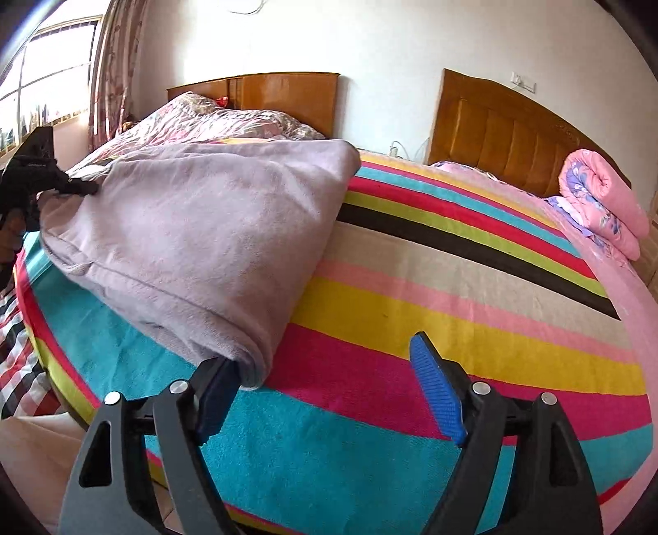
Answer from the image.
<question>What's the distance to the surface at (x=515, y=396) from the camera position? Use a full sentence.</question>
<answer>The surface at (x=515, y=396) lies at roughly 4.3 in from the camera.</answer>
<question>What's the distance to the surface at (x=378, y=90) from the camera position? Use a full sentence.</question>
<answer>The surface at (x=378, y=90) lies at roughly 48.7 in from the camera.</answer>
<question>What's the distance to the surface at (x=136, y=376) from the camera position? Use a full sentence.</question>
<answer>The surface at (x=136, y=376) lies at roughly 3.9 in from the camera.</answer>
